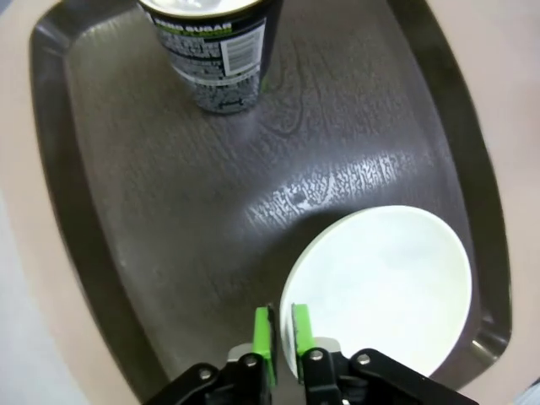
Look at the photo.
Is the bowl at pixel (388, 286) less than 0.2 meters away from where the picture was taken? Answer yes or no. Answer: yes
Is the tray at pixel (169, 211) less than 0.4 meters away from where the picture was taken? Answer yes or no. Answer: yes
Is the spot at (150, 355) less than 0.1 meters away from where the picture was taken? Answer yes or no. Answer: no
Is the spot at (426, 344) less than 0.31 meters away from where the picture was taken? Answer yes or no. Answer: yes
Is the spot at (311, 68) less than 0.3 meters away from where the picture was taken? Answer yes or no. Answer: yes
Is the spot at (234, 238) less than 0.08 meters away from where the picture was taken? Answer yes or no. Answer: no
